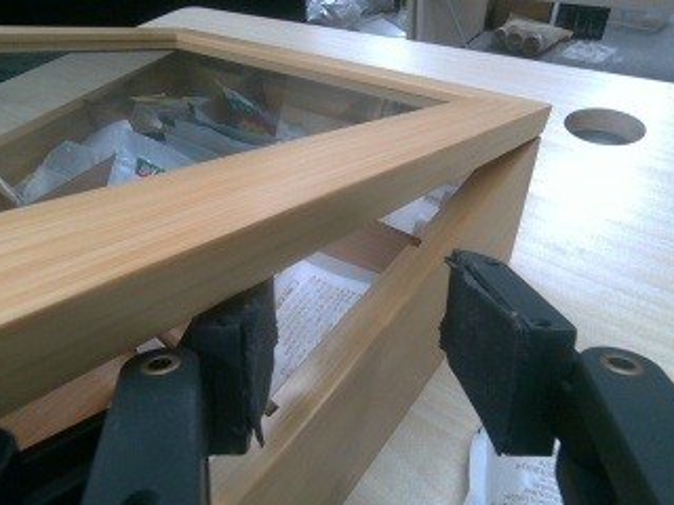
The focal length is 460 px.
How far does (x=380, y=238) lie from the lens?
0.522 feet

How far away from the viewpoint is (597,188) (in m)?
0.274

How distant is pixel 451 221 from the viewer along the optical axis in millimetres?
152

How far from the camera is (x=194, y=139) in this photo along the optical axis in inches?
7.91

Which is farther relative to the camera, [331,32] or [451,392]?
[331,32]

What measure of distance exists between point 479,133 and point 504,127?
25mm

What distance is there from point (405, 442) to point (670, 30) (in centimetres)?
228.2

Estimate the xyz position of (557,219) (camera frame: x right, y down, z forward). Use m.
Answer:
(0.122, -0.018, 0.258)

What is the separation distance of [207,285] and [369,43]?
446mm

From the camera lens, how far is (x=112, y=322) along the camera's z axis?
6.1cm

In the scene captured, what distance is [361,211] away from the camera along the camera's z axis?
0.096 m

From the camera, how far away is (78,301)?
0.057 m

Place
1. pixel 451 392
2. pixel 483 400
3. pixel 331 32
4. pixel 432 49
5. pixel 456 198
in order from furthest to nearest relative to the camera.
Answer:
pixel 331 32, pixel 432 49, pixel 451 392, pixel 456 198, pixel 483 400

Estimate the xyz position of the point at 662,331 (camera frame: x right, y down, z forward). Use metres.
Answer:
(0.142, 0.034, 0.204)

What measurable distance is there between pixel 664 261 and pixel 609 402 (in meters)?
0.212

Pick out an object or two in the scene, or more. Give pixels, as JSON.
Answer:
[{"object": "tilted lid rail", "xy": [190, 226]}]

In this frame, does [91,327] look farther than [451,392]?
No

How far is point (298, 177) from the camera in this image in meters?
0.092
